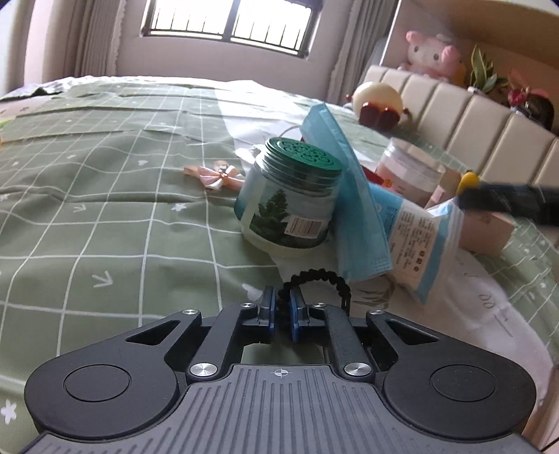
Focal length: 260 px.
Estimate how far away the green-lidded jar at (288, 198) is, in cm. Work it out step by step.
Real span ~ 7.4 cm
Edges: (245, 179), (331, 217)
Apparent span = sqrt((331 - 245)**2 + (217 - 179)**2) = 94 px
Depth = focal length * real span / apparent span = 260 * 7.4 / 94 = 20.5 cm
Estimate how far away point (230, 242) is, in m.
0.205
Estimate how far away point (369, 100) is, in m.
0.927
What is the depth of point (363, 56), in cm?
172.8
